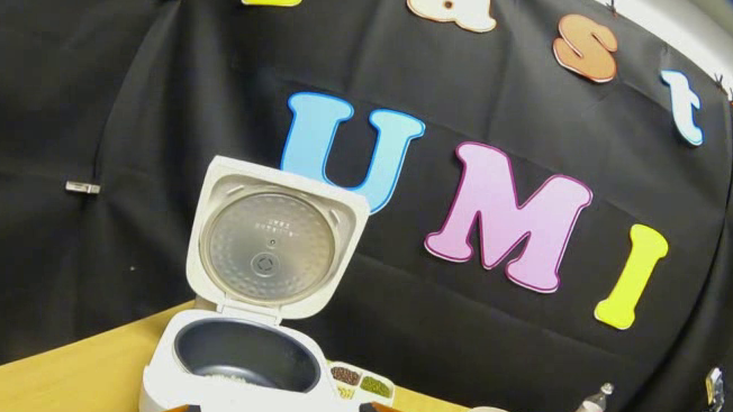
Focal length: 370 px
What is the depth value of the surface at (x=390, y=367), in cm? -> About 80.7 centimeters
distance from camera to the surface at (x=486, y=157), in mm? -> About 810 millimeters
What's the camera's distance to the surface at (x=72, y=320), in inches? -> About 30.0 inches
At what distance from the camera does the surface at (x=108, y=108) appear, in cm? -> About 78.9 centimeters
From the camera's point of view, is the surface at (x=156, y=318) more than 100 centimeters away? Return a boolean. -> False
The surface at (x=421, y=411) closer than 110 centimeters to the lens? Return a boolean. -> True
